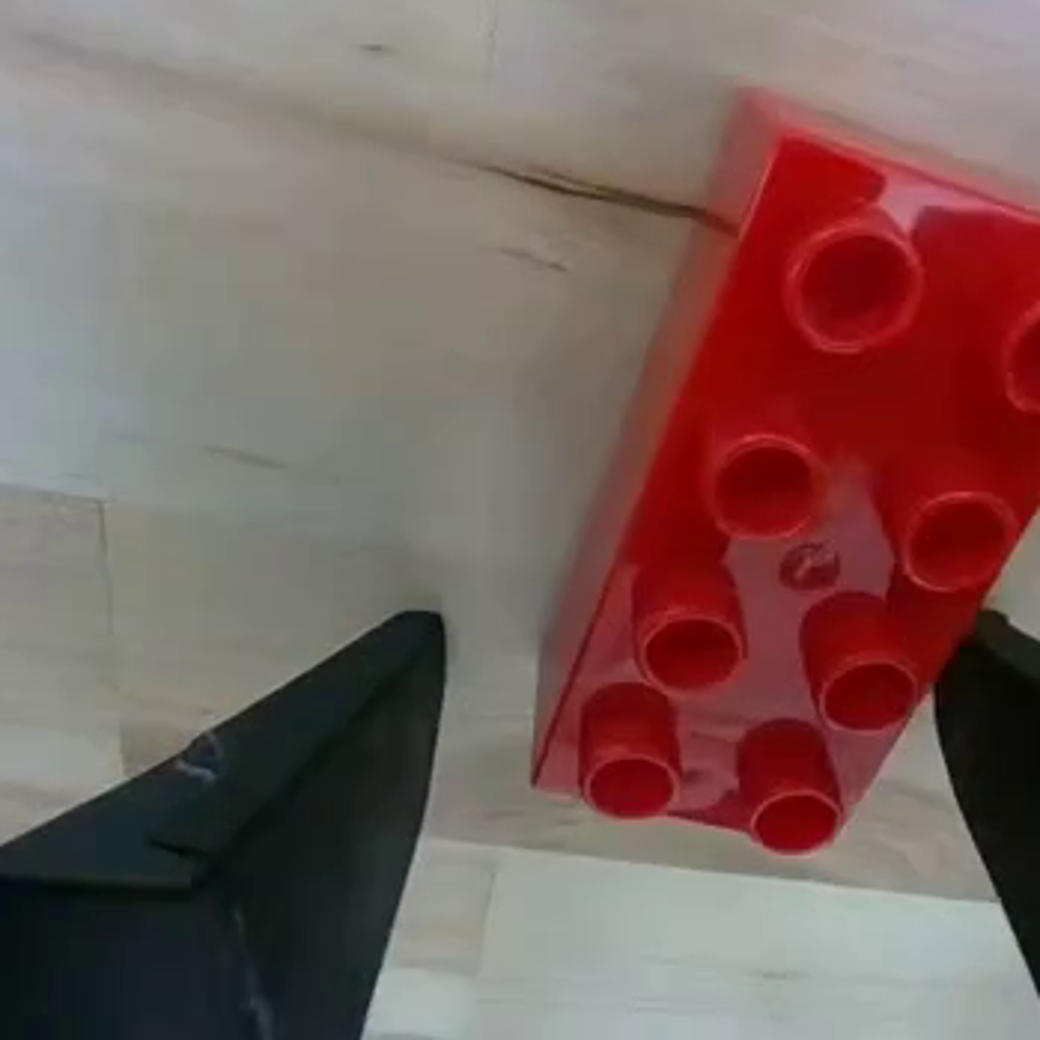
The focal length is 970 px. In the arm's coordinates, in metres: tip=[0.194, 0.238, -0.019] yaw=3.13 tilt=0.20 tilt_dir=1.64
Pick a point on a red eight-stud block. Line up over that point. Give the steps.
Red eight-stud block: pixel (826, 505)
Spot straight below the gripper: (710, 660)
Offset right in the picture ≈ 0.006 m
Offset up in the picture ≈ 0.031 m
Picture right, in the arm's axes = (cos(yaw), sin(yaw)) = (cos(3.13), sin(3.13)) = (-1.000, 0.012)
Picture up, in the arm's axes = (-sin(yaw), cos(yaw)) = (-0.012, -1.000)
Move = offset right × picture right + offset up × picture up = 0.006 × (-1.000, 0.012) + 0.031 × (-0.012, -1.000) = (-0.006, -0.031) m
Target = tip + move = (0.194, 0.238) + (-0.006, -0.031) = (0.188, 0.207) m
Length of the move = √((-0.006)² + (-0.031)²) = 0.032 m
Lined up already (within 0.02 m)? 0.032 ≥ 0.02, so no
